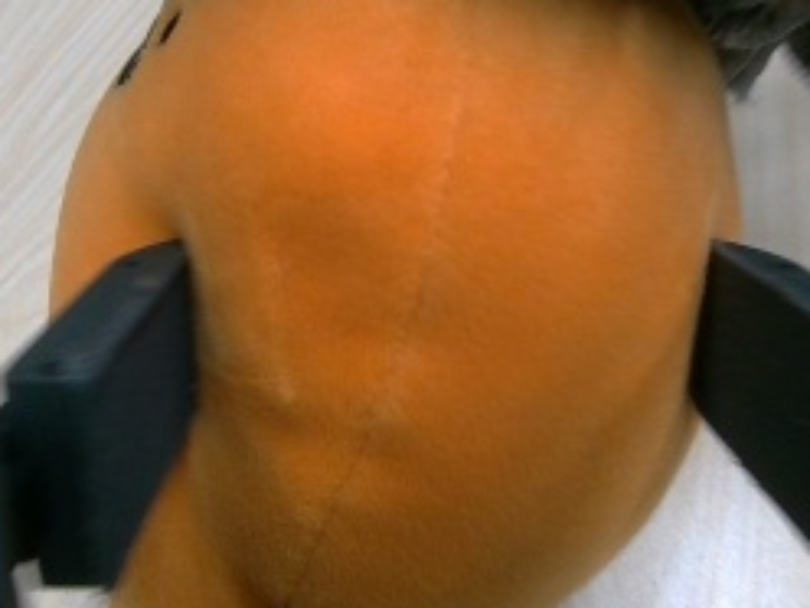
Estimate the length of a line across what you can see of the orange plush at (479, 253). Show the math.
Physical size ≈ 8.3 cm
Edge pixels: (60, 253), (707, 253)
Apparent size = 707 - 60 = 647 px
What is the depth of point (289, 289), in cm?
7.4
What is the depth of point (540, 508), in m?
0.080
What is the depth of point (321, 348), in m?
0.074
